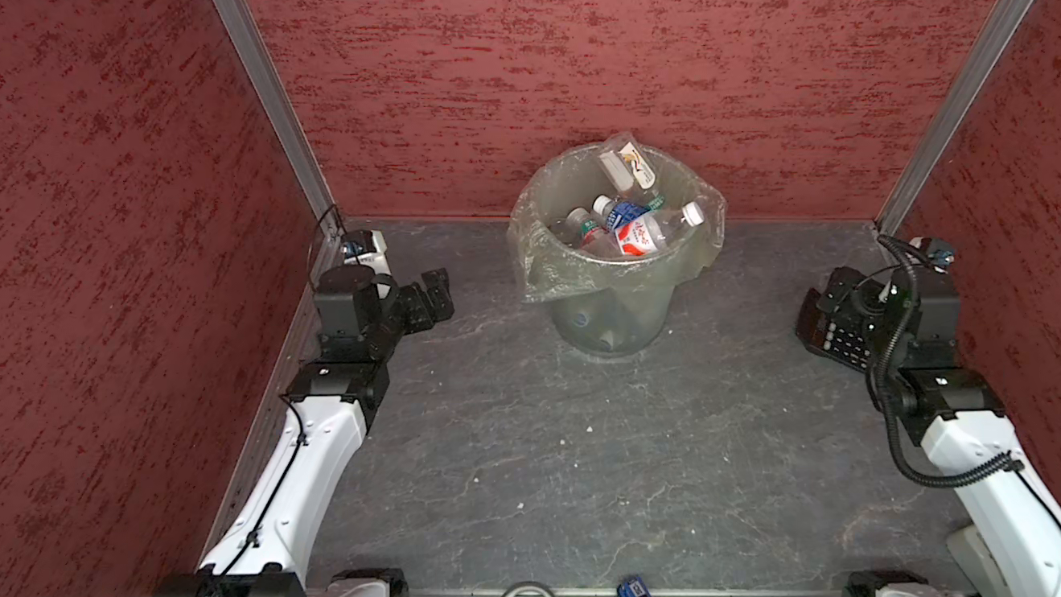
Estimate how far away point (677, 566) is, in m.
0.818
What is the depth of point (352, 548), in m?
0.834
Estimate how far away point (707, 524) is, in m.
0.853
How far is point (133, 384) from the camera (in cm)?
72.8
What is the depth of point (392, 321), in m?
0.706
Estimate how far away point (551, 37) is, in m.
0.943
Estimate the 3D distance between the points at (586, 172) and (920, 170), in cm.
69.0
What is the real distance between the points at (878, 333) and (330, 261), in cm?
102.7
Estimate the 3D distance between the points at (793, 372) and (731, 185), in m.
0.400
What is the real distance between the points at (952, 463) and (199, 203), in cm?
99.6
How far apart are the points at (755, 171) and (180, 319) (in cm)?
101.0
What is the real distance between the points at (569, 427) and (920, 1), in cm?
86.6
